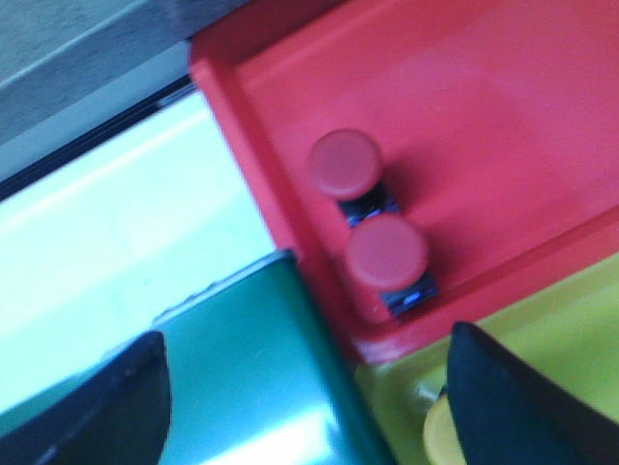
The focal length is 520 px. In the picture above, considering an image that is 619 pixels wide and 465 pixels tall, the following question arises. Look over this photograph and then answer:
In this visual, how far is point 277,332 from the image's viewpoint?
0.248 metres

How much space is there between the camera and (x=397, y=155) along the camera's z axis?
1.079 ft

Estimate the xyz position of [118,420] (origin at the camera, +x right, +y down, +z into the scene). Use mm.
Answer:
(-31, 31, 86)

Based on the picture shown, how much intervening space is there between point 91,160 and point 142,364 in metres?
0.329

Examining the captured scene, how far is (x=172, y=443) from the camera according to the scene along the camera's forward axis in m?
0.247

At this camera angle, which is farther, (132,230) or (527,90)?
(132,230)

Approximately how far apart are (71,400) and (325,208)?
256mm

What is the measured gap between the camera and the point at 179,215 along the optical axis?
1.175ft

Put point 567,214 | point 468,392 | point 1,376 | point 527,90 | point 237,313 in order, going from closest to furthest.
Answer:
point 468,392 < point 237,313 < point 567,214 < point 527,90 < point 1,376

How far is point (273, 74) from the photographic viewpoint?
369mm

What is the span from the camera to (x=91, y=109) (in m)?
0.360

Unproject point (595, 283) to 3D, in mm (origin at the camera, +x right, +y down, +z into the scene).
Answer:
(148, 27, 274)

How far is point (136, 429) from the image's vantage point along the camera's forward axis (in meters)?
0.094

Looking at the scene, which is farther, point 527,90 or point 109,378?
point 527,90

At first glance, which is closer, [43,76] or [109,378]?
[109,378]

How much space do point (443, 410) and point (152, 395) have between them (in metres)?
0.150

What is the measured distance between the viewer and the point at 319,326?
0.251 meters

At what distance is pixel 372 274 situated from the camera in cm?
23.6

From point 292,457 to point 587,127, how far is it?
9.56 inches

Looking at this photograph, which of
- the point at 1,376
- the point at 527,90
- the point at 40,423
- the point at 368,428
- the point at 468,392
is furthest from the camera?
the point at 1,376

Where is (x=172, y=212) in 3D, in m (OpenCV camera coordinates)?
(-0.095, -0.014, 0.360)

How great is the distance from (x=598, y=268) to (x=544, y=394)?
0.204 meters

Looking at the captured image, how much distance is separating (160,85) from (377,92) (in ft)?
0.508
